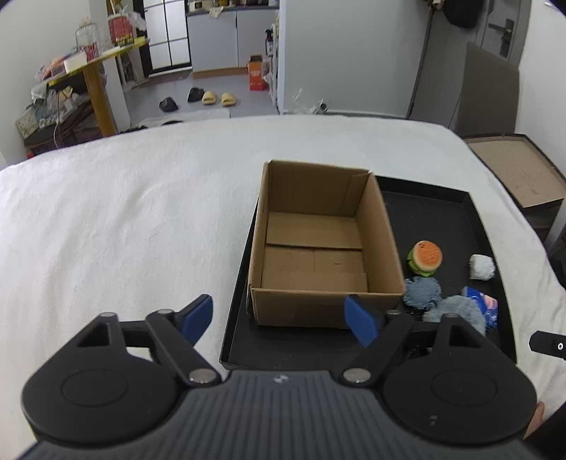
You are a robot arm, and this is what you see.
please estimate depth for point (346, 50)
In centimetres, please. 125 centimetres
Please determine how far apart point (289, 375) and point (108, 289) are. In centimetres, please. 38 centimetres
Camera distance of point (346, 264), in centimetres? 35 centimetres
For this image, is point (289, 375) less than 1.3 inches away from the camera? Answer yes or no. no
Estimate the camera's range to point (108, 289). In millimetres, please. 334 millimetres
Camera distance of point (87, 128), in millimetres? 1090 millimetres
